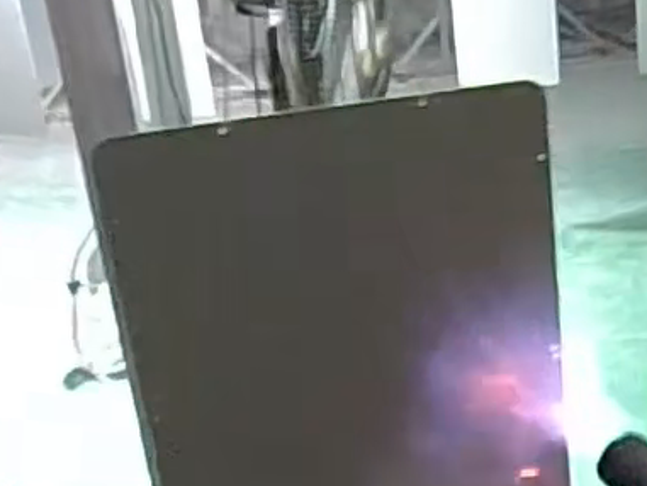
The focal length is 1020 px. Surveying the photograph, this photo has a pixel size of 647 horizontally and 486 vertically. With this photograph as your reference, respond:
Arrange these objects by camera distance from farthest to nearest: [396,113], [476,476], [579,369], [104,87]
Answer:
1. [579,369]
2. [104,87]
3. [476,476]
4. [396,113]

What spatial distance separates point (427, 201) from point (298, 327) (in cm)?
15.6

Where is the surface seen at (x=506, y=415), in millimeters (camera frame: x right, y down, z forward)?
(163, 154, 897)

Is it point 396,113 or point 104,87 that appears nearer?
point 396,113

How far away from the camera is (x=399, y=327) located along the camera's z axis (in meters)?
0.87

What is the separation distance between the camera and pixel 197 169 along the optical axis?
836mm

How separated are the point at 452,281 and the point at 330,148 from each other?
154mm

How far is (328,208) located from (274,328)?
0.388ft

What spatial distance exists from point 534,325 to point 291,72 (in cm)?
97.1

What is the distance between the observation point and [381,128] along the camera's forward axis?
824 mm

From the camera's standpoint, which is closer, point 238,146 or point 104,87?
point 238,146

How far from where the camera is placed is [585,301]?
9.505 ft

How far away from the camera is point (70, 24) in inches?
60.40

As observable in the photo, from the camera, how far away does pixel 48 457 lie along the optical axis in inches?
103.26

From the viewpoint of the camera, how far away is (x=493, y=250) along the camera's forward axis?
2.821ft

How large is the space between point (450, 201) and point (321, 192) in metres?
0.11

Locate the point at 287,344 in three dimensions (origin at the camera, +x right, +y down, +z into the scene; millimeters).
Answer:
(-30, 87, 886)

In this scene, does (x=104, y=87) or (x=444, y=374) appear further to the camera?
(x=104, y=87)

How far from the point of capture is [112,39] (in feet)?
5.24

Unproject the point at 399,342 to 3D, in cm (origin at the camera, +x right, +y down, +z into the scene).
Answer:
(6.6, 8.6, 87.5)

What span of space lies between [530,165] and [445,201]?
7.8 centimetres

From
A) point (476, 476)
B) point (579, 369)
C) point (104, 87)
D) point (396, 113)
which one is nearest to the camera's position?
point (396, 113)

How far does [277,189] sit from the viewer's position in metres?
0.84
